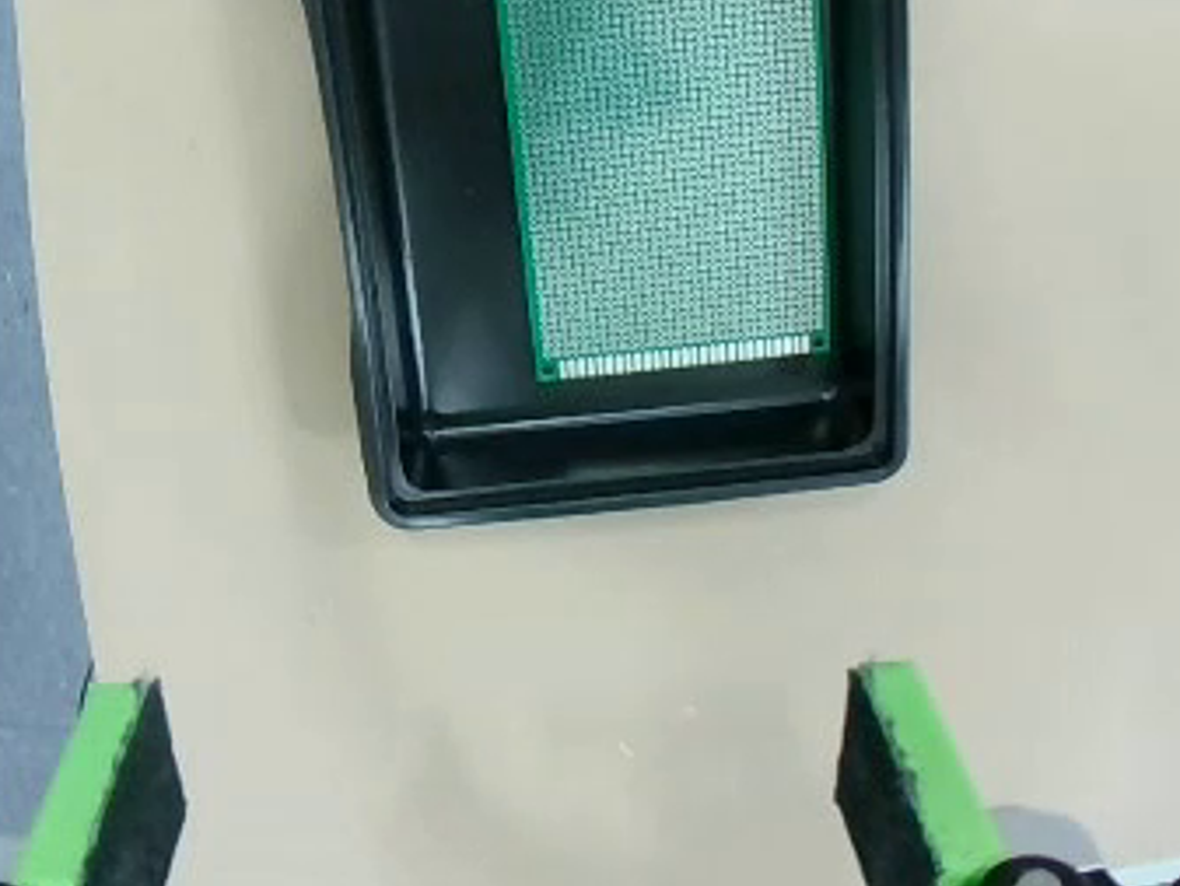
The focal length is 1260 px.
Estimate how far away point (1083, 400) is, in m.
0.34
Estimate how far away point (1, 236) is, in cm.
120.9
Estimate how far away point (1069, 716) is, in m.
0.39
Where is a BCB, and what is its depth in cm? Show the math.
Position in the image: (667, 141)
Endpoints: (513, 155), (823, 126)
Size in the image = √((823 - 513)² + (155 - 126)²) = 311 px
Actual size ≈ 7.9 cm
Depth = focal length · actual size / size in the image = 1260 · 7.9 / 311 = 32.0 cm
